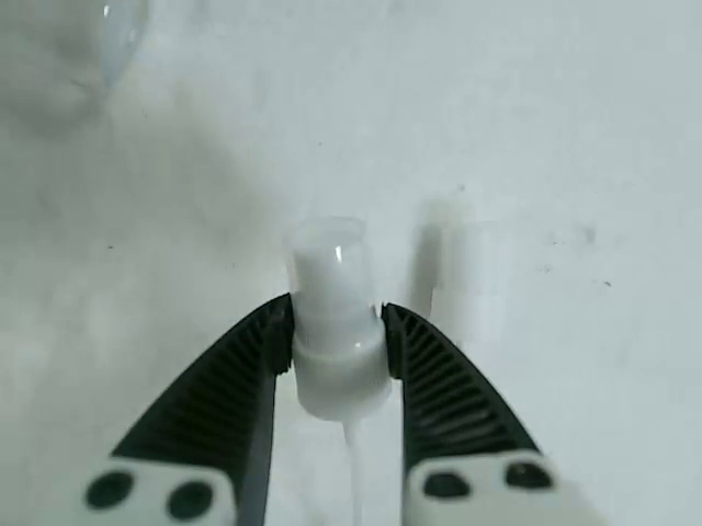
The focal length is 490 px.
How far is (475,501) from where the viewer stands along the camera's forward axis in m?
0.07

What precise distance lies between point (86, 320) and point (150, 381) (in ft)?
0.10

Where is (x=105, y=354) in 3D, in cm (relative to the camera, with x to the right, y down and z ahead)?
(-8.4, 3.0, 16.3)

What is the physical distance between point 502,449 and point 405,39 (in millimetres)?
147

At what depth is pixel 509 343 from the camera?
20.5cm

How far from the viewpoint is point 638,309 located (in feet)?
0.73

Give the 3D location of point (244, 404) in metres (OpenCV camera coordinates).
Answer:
(-0.023, 0.027, 0.095)

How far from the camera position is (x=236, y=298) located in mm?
172

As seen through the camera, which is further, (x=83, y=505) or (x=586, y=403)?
(x=586, y=403)

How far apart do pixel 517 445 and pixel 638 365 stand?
172 millimetres

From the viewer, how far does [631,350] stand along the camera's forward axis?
223 millimetres

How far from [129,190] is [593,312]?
0.19 metres

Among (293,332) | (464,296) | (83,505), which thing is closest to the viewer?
(83,505)

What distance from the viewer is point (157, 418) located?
0.294 ft

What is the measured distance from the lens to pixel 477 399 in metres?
0.10

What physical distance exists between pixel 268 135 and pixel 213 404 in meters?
0.10

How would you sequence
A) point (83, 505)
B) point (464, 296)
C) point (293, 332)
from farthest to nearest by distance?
1. point (464, 296)
2. point (293, 332)
3. point (83, 505)

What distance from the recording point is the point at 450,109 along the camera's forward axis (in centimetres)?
18.7

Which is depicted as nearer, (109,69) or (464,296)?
(109,69)

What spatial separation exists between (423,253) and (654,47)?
0.445ft

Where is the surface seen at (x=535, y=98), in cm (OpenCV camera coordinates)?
(6.9, -6.6, 19.7)

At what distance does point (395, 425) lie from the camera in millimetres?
196
